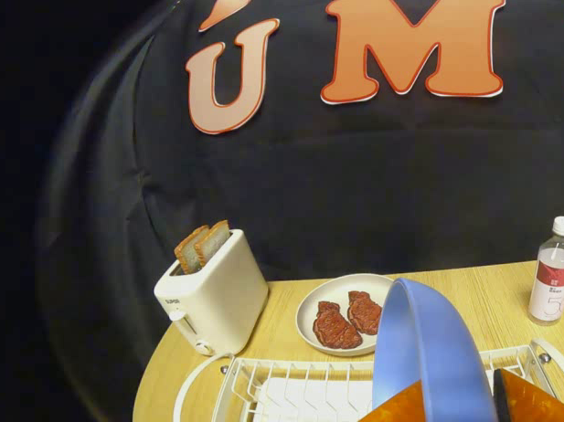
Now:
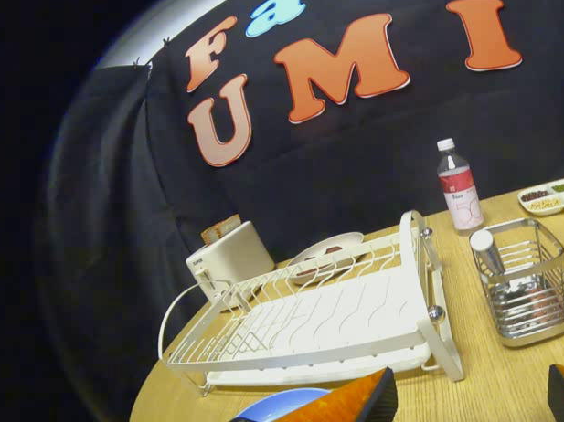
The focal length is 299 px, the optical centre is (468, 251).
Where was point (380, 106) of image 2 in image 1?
[448, 112]
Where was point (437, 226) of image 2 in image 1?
[491, 293]
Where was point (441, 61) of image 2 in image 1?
[544, 78]
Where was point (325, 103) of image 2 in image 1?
[379, 87]
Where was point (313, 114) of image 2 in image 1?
[358, 98]
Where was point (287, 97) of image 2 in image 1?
[327, 64]
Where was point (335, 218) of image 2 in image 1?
[349, 241]
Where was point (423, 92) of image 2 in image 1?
[508, 110]
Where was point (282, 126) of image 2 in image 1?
[308, 102]
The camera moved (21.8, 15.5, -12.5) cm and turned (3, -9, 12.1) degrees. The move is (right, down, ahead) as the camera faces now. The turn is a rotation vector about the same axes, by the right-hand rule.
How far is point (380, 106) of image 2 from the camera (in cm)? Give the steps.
Match in image 1: (448, 112)
Lens distortion: too large to triangulate
Estimated depth ~ 66.6 cm
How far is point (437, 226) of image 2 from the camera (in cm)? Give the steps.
Match in image 1: (491, 293)
Lens distortion: too large to triangulate
Estimated depth ~ 65.5 cm
